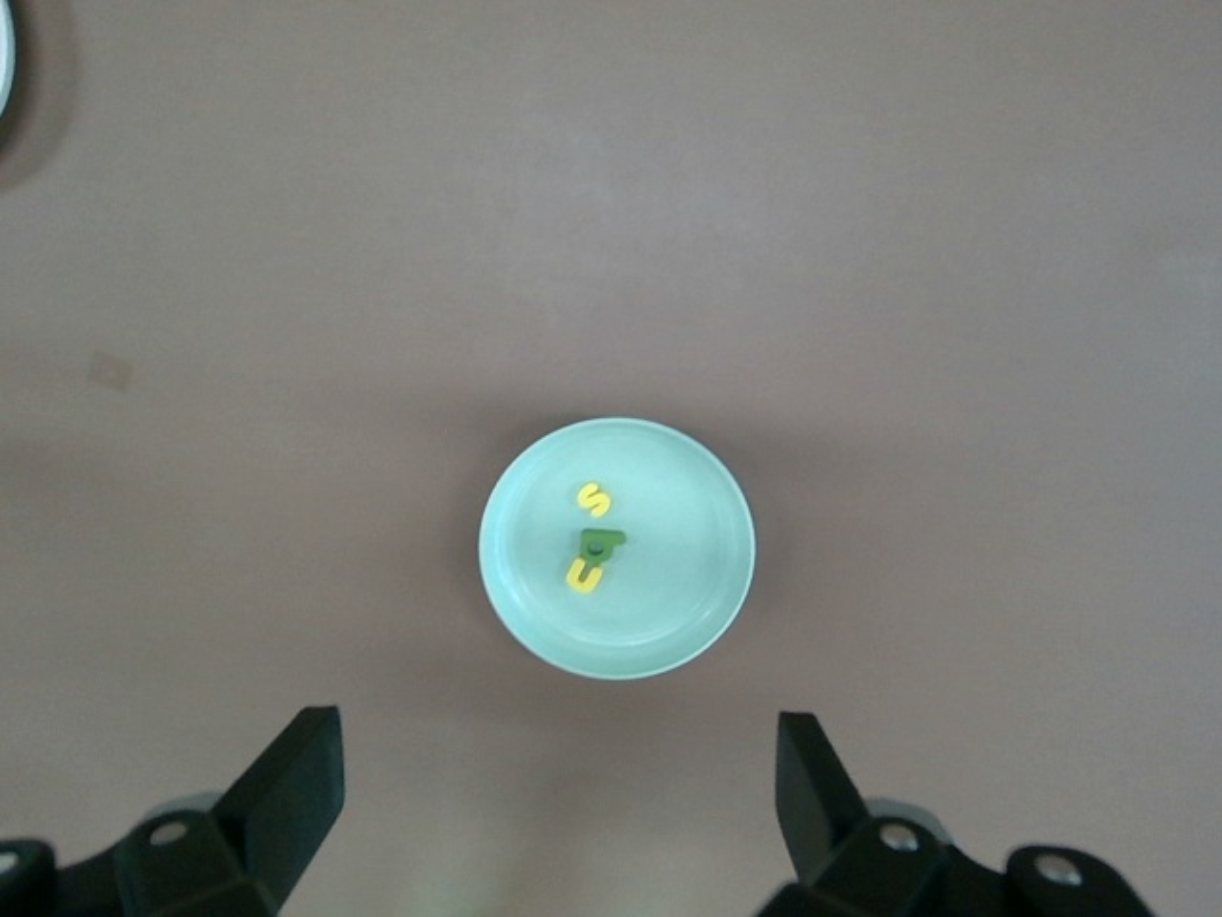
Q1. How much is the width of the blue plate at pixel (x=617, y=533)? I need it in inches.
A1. 7.8 inches.

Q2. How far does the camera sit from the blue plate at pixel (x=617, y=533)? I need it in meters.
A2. 0.550 meters.

